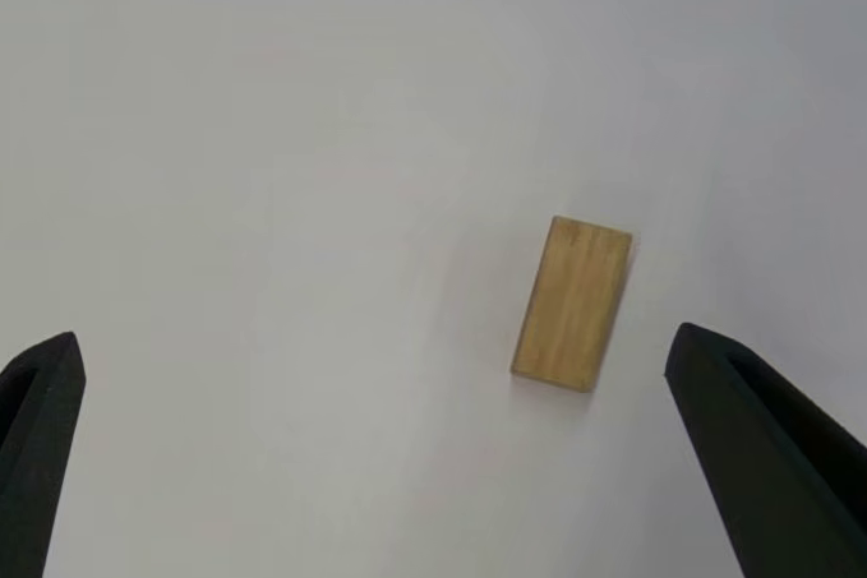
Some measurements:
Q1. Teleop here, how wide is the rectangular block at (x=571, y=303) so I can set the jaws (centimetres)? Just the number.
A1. 3.0

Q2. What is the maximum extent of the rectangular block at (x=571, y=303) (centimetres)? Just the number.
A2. 5.9

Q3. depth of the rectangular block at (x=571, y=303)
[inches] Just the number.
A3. 11.6

